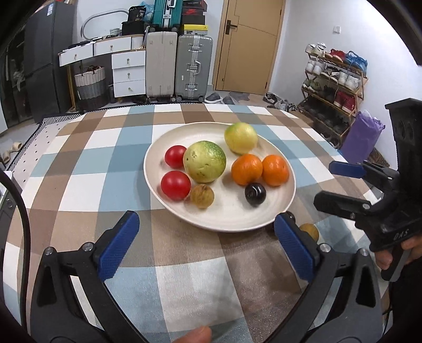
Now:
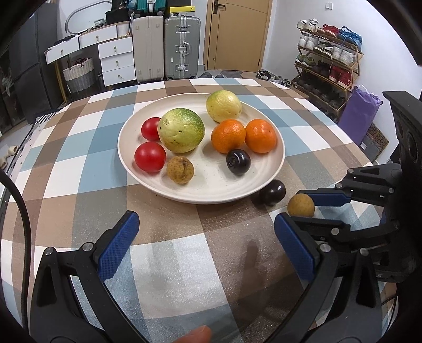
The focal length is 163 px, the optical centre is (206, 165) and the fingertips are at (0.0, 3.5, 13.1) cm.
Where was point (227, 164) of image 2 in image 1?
[245, 195]
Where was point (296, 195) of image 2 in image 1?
[304, 224]
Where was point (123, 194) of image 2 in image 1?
[147, 217]
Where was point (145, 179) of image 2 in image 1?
[170, 204]
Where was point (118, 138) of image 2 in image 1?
[144, 162]
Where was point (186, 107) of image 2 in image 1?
[210, 139]
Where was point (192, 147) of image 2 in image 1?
[214, 178]
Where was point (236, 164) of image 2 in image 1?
[254, 196]
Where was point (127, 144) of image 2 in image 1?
[152, 168]
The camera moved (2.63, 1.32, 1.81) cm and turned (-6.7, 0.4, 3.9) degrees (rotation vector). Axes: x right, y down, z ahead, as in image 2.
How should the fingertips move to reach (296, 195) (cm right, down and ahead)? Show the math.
In image 1: (304, 224)
Lens distortion: too large to triangulate
Depth by eye ≈ 14.4 cm
Right of the camera ≈ 9.1 cm
Down from the camera ≈ 3.0 cm
From the fingertips = (right, down, depth) − fingertips = (9.1, 3.0, 14.4) − (0.0, 3.5, 13.1) = (9.1, -0.5, 1.3) cm
Between the fingers? no
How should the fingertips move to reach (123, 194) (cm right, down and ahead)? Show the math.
In image 1: (147, 217)
Lens distortion: too large to triangulate
Depth by eye ≈ 16.3 cm
Right of the camera ≈ -9.3 cm
Down from the camera ≈ 3.2 cm
From the fingertips = (right, down, depth) − fingertips = (-9.3, 3.2, 16.3) − (0.0, 3.5, 13.1) = (-9.3, -0.3, 3.2) cm
Between the fingers? no
